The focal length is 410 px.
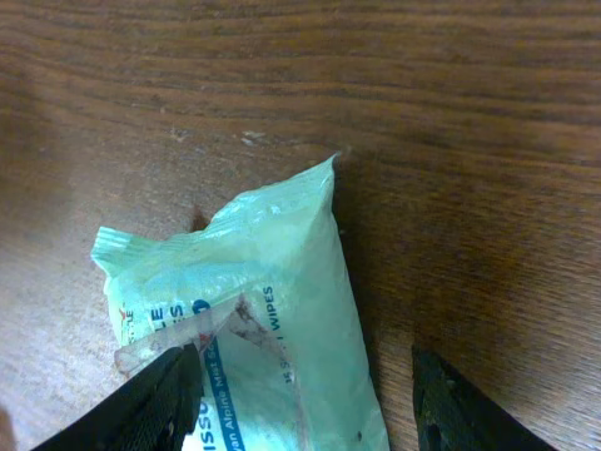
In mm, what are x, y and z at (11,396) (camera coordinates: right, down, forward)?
(-138, 82, 191)

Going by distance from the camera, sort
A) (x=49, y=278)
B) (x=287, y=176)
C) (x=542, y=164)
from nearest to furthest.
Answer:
1. (x=542, y=164)
2. (x=287, y=176)
3. (x=49, y=278)

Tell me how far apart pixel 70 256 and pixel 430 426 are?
14.6 centimetres

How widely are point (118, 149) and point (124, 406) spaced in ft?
0.342

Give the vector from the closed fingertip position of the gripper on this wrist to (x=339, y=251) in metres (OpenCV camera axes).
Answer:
(0.010, -0.029, 0.001)

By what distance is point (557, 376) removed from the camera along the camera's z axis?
0.297ft

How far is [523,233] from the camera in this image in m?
0.091

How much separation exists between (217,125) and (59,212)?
85 mm

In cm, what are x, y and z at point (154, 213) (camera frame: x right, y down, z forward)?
(-5.0, -0.4, 14.0)

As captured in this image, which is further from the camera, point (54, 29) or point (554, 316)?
point (54, 29)

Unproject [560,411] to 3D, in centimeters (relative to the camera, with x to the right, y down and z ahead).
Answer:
(5.8, 4.2, 9.1)

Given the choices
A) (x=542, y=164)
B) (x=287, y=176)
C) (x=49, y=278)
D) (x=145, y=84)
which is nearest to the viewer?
(x=542, y=164)

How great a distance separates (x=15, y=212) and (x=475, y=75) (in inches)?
7.40

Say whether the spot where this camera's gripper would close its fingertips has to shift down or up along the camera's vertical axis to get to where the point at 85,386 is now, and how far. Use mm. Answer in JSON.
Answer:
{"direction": "down", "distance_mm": 32}

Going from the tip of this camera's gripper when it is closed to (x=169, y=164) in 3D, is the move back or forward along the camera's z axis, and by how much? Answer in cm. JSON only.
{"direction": "forward", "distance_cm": 4.0}

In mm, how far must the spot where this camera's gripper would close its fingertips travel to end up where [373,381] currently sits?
27

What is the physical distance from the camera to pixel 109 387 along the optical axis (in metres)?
0.158

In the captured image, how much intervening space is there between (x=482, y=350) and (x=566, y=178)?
0.043m

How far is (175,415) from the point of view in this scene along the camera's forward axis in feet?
0.287

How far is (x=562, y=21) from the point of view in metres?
0.085

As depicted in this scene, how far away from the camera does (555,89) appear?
0.283 feet

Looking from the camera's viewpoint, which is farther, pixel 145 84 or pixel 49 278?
pixel 49 278

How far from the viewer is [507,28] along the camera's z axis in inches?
3.51

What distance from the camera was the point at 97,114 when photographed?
0.149m

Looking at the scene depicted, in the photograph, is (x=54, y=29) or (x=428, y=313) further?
(x=54, y=29)

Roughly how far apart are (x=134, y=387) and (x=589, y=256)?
9.5cm

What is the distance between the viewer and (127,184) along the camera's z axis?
5.70 inches
